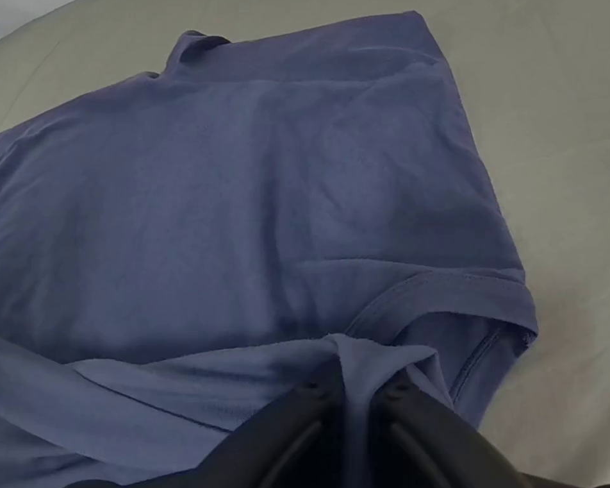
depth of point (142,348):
16.4 centimetres
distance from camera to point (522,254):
14.0 centimetres
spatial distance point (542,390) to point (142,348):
17.6 centimetres
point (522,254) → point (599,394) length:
7.0 centimetres
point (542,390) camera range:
11.4 centimetres
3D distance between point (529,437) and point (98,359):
18.9 centimetres
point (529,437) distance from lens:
10.8 centimetres
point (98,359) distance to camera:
15.7 centimetres
